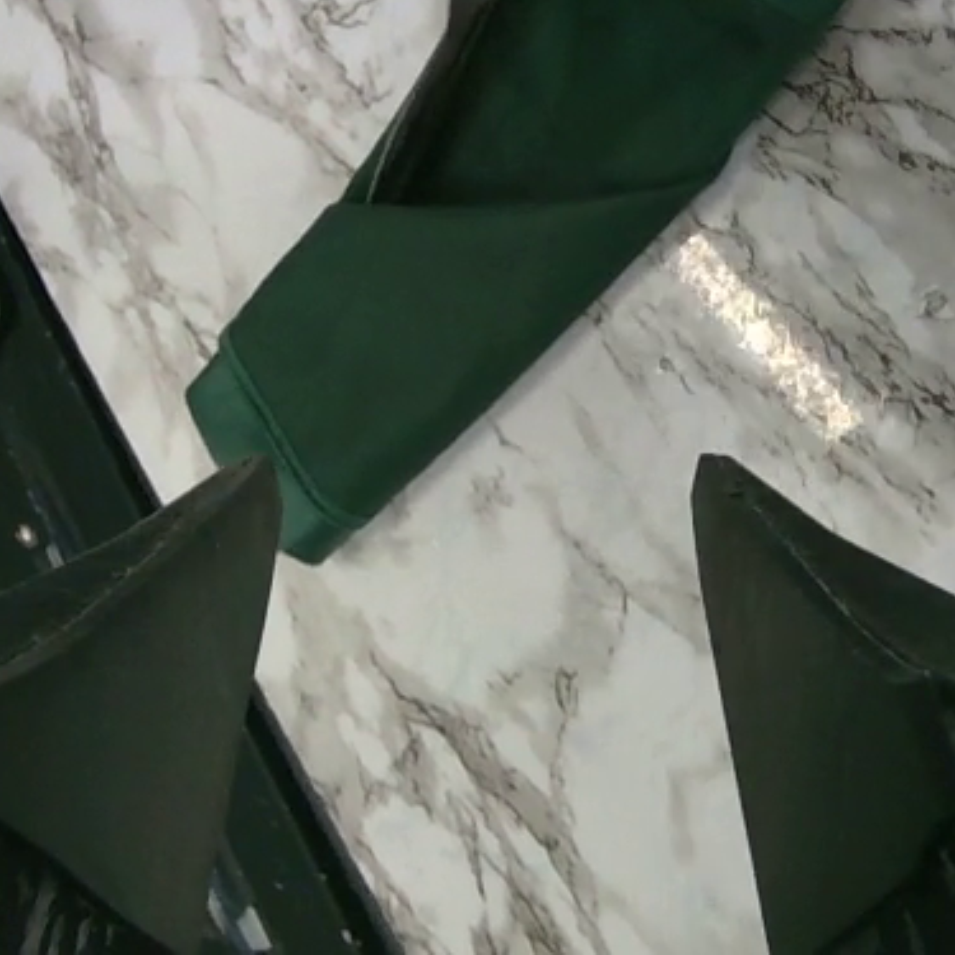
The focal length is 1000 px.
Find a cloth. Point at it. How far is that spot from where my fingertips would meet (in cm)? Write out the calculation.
Where the fingertips would meet: pixel (483, 481), depth ≈ 14.9 cm
Cloth: pixel (604, 87), depth ≈ 24.5 cm
Forward = object depth − fingertip depth = 24.5 − 14.9 = 9.6 cm
Right of the fingertips ≈ 2.6 cm
Down from the fingertips ≈ -8.4 cm
Straight-line distance = √(forward² + right² + down²) = √(9.6² + 2.6² + (-8.4)²) = 13.0 cm
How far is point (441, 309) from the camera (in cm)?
27.8
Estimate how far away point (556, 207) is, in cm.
25.8
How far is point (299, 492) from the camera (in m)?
0.32
